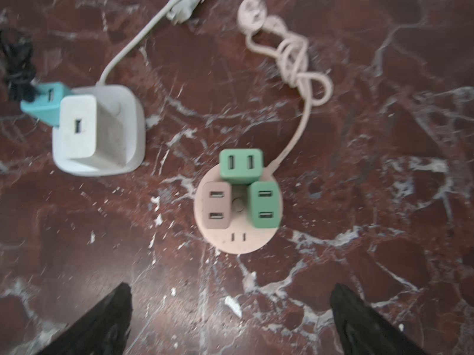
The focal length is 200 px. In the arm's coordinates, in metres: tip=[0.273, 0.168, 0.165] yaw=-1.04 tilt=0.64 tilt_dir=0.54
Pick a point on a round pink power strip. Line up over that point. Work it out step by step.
Round pink power strip: pixel (238, 242)
Where the gripper would land: (227, 249)
Offset right in the picture ≈ 0.013 m
Offset up in the picture ≈ 0.008 m
Picture right, in the arm's axes = (cos(yaw), sin(yaw)) = (cos(-1.04), sin(-1.04)) = (0.506, -0.862)
Picture up, in the arm's axes = (-sin(yaw), cos(yaw)) = (0.862, 0.506)
Move = offset right × picture right + offset up × picture up = 0.013 × (0.506, -0.862) + 0.008 × (0.862, 0.506) = (0.013, -0.007) m
Goal = tip + move = (0.273, 0.168) + (0.013, -0.007) = (0.286, 0.161) m
Distance to move = √(0.013² + (-0.007)²) = 0.015 m
Lined up before moving (within 0.02 m)? 0.015 < 0.02, so yes
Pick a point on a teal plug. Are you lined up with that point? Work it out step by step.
Teal plug: pixel (44, 104)
Where the gripper would land: (227, 249)
Offset right in the picture ≈ -0.174 m
Offset up in the picture ≈ 0.134 m
Picture right, in the arm's axes = (cos(yaw), sin(yaw)) = (cos(-1.04), sin(-1.04)) = (0.506, -0.862)
Picture up, in the arm's axes = (-sin(yaw), cos(yaw)) = (0.862, 0.506)
Move = offset right × picture right + offset up × picture up = -0.174 × (0.506, -0.862) + 0.134 × (0.862, 0.506) = (0.027, 0.218) m
Goal = tip + move = (0.273, 0.168) + (0.027, 0.218) = (0.300, 0.386) m
Distance to move = √(0.027² + 0.218²) = 0.220 m
Lined up (within 0.02 m)? 0.220 ≥ 0.02, so no
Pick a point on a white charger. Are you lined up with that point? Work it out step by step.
White charger: pixel (84, 132)
Where the gripper would land: (227, 249)
Offset right in the picture ≈ -0.127 m
Offset up in the picture ≈ 0.104 m
Picture right, in the arm's axes = (cos(yaw), sin(yaw)) = (cos(-1.04), sin(-1.04)) = (0.506, -0.862)
Picture up, in the arm's axes = (-sin(yaw), cos(yaw)) = (0.862, 0.506)
Move = offset right × picture right + offset up × picture up = -0.127 × (0.506, -0.862) + 0.104 × (0.862, 0.506) = (0.025, 0.162) m
Goal = tip + move = (0.273, 0.168) + (0.025, 0.162) = (0.298, 0.330) m
Distance to move = √(0.025² + 0.162²) = 0.164 m
Lined up (within 0.02 m)? 0.164 ≥ 0.02, so no
